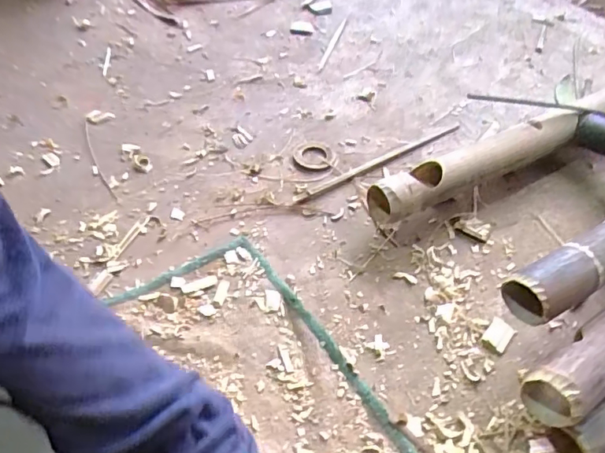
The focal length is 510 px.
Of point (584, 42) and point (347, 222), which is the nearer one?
point (347, 222)

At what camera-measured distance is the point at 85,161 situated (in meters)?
0.826

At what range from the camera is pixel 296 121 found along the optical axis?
91.7 centimetres

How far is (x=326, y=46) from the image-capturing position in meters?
1.051

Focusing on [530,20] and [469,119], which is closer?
[469,119]

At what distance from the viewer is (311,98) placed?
96.5cm

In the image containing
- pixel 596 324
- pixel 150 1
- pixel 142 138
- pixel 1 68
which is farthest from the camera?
pixel 150 1

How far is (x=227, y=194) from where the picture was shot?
80.2cm

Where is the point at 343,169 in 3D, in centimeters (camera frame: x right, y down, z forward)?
(6.7, -9.4, 84.4)

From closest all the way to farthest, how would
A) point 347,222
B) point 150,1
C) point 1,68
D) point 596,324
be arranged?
point 596,324 < point 347,222 < point 1,68 < point 150,1

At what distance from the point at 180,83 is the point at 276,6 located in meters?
0.322

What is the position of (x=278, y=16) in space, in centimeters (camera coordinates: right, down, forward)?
(-5.2, -45.1, 110.1)

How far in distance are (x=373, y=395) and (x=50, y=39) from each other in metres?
0.877

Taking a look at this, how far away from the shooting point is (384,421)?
0.585 metres

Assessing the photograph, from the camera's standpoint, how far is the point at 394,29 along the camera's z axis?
1114 mm

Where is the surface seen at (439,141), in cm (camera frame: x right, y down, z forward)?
(23.8, -14.8, 88.8)

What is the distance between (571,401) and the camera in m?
0.494

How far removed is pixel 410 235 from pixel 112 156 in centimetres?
50.2

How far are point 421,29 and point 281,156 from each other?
0.512 meters

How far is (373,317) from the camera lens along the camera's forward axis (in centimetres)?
67.6

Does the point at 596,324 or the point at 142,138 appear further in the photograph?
the point at 142,138

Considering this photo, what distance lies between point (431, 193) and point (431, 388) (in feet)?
0.885

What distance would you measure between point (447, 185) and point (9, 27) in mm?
864
